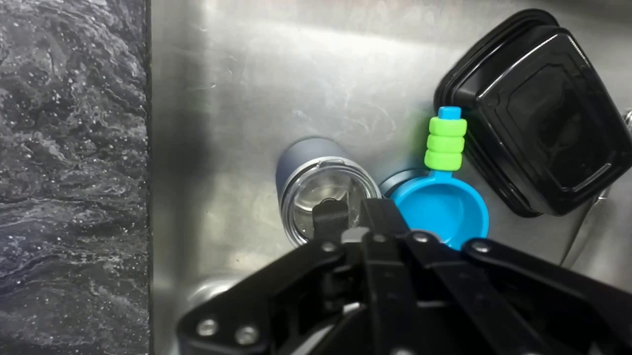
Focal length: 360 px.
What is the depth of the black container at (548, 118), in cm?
40.3
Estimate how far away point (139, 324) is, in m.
0.29
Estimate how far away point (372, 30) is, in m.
0.37
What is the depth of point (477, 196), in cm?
39.3
